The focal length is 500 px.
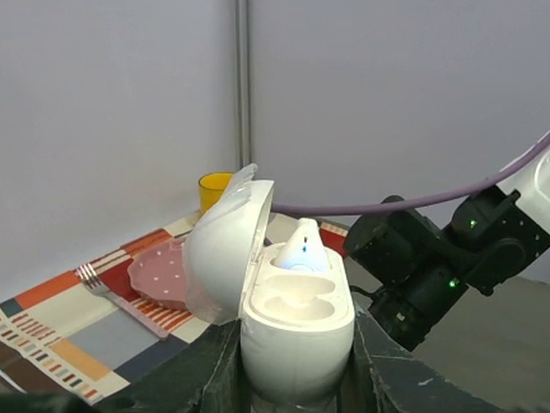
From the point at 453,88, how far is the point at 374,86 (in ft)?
0.471

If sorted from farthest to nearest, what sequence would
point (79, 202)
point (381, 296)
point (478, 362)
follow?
point (79, 202)
point (478, 362)
point (381, 296)

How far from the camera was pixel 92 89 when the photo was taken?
2.620ft

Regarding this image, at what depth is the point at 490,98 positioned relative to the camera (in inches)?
31.14

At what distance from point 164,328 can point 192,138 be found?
0.451 metres

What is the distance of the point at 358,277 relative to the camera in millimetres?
786

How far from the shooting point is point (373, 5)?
2.824 ft

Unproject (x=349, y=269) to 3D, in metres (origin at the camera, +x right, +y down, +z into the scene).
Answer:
(0.123, 0.104, 0.809)

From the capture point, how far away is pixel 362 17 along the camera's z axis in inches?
34.62

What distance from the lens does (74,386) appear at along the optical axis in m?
0.568

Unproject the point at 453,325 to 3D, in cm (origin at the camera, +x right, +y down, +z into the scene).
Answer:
(25.0, 16.6, 67.3)

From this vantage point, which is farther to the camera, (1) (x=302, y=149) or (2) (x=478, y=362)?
(1) (x=302, y=149)

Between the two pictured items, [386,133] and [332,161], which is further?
[332,161]

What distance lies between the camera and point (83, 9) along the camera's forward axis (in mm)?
759

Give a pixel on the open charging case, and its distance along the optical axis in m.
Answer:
[288, 302], 0.109 m

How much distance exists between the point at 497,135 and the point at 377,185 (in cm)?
24.0

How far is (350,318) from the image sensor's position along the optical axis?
0.345 ft

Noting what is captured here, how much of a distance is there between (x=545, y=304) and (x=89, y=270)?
2.292 ft
